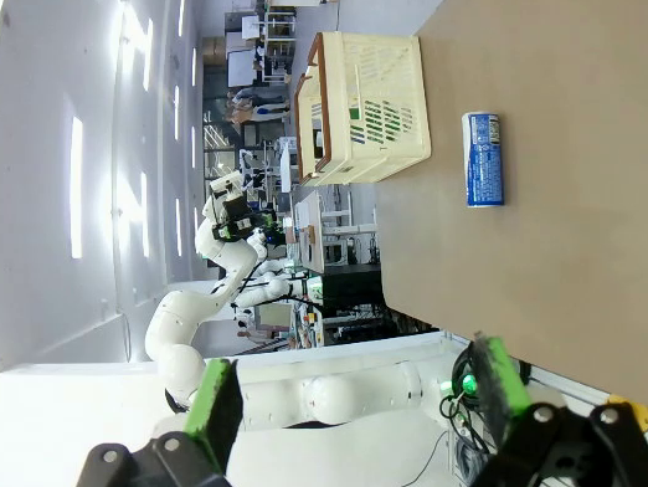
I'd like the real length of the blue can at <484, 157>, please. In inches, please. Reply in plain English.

It measures roughly 5.2 in.

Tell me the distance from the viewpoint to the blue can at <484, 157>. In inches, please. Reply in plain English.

About 23.4 in.

